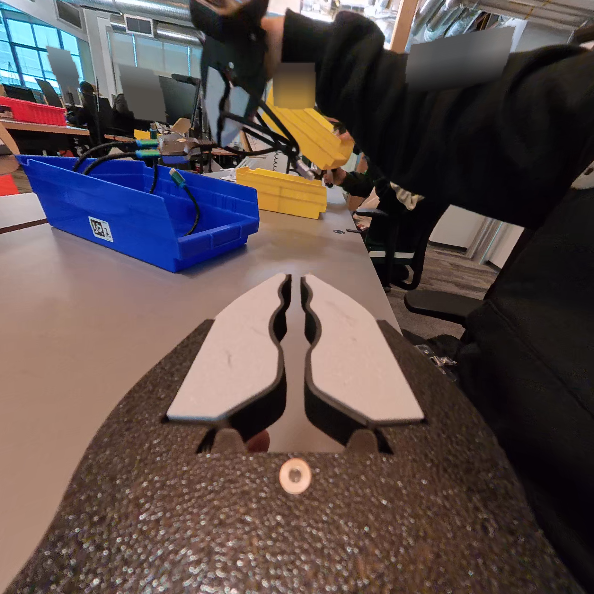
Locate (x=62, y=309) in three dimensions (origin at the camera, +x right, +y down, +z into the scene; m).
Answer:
(-0.233, 0.013, 0.259)

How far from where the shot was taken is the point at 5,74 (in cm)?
501.7

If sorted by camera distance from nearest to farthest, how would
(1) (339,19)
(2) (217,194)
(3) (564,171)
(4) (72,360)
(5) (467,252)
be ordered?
(4) (72,360) < (3) (564,171) < (1) (339,19) < (2) (217,194) < (5) (467,252)

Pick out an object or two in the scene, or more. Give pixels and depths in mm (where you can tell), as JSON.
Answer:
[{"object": "grey table", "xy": [89, 324], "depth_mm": 248}, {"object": "chair", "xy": [436, 304], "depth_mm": 487}, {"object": "red bin", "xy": [29, 112], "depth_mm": 1598}, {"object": "switch", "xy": [174, 146]}]

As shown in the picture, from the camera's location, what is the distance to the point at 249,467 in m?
0.050

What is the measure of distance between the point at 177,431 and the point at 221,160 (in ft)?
16.910

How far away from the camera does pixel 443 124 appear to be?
0.285 meters

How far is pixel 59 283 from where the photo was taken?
0.297 meters

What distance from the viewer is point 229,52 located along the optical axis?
0.337m

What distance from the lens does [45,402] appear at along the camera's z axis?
17.5cm

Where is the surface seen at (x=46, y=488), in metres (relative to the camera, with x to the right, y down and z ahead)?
(-0.132, 0.101, 0.136)

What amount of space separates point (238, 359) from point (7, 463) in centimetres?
17.2

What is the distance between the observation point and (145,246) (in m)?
0.356

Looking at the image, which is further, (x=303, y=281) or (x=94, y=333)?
(x=94, y=333)

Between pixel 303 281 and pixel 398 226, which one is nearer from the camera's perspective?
pixel 303 281

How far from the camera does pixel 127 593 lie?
36 mm

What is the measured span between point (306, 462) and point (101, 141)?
403.4 cm

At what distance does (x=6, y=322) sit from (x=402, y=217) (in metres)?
1.139
